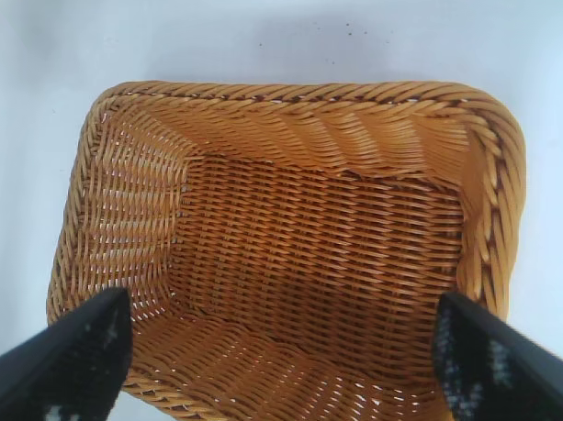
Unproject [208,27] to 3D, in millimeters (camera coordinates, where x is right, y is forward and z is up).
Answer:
(-60, 381, 148)

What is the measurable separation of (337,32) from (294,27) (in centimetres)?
3.5

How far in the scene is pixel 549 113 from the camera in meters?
0.259

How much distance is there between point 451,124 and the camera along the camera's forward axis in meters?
0.204

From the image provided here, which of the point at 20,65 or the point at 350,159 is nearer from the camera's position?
the point at 350,159

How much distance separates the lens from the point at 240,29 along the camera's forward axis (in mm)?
364

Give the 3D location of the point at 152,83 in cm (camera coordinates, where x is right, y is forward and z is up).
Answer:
(-8.4, 30.7, 8.2)

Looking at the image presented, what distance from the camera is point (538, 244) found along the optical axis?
0.258m

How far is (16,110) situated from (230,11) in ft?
0.950

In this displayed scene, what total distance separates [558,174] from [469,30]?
99 mm

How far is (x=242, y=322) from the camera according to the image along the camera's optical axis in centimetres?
33.7

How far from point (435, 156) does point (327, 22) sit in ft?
0.460

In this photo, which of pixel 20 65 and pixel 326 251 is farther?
pixel 20 65

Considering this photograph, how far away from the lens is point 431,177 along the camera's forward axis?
0.899 feet

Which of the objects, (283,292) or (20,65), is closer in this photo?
(283,292)

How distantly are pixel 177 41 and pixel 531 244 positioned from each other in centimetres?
30.6

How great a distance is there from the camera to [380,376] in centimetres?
28.4

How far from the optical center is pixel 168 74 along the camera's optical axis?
0.398 metres

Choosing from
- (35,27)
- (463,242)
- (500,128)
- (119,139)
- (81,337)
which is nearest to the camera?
(81,337)

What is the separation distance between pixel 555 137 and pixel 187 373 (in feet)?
0.809

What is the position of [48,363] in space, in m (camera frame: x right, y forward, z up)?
(-0.040, 0.083, -0.027)

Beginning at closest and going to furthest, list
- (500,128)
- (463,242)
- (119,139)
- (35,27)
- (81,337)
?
(81,337), (500,128), (463,242), (119,139), (35,27)

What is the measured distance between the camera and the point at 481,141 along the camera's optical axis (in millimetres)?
191
